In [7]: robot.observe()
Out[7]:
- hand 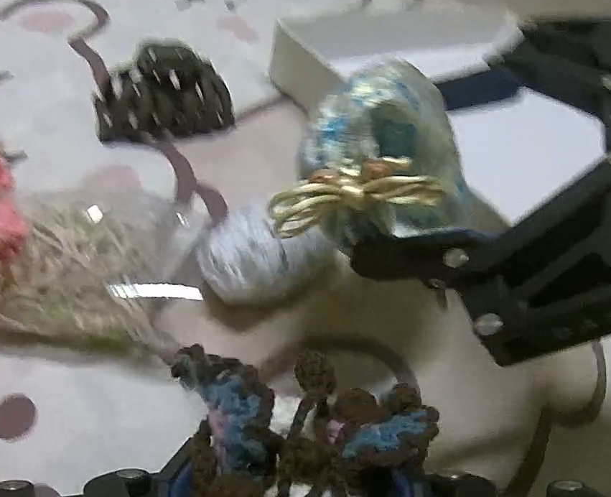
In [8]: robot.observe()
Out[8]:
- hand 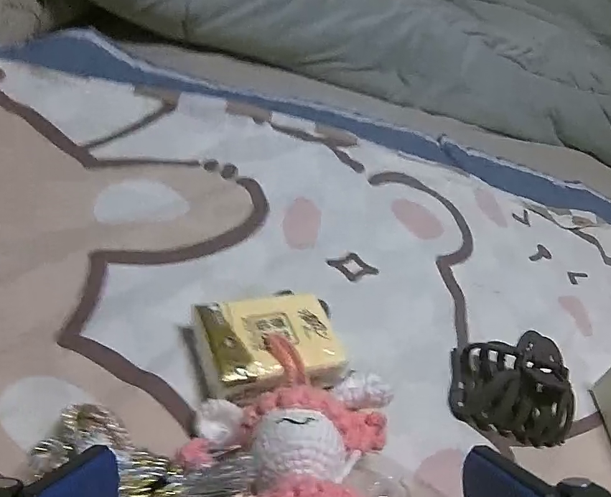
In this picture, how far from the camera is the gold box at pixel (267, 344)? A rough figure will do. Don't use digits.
twenty-eight centimetres
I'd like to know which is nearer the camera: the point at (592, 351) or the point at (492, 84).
the point at (592, 351)
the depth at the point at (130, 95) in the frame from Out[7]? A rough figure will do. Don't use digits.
thirty-one centimetres
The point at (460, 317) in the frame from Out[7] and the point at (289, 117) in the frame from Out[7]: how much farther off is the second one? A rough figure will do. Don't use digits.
ten centimetres
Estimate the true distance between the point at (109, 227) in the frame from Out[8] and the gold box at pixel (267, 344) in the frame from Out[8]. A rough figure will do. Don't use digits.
fourteen centimetres
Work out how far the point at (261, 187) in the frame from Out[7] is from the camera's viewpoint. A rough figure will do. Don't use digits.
thirty-two centimetres
